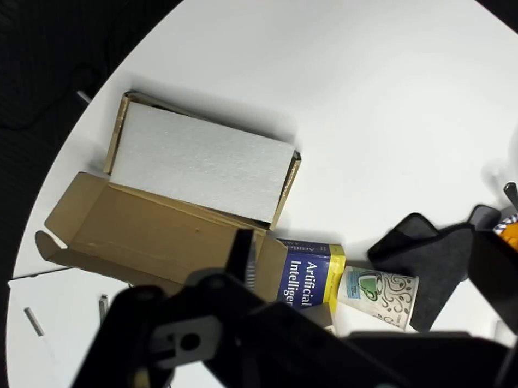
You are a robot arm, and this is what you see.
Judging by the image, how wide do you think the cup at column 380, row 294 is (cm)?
7.0 cm
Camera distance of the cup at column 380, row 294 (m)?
0.612 m
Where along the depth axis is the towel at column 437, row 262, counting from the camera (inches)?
25.7 in
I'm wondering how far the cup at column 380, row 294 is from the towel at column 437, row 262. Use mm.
120 mm
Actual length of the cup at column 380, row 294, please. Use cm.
11.8 cm
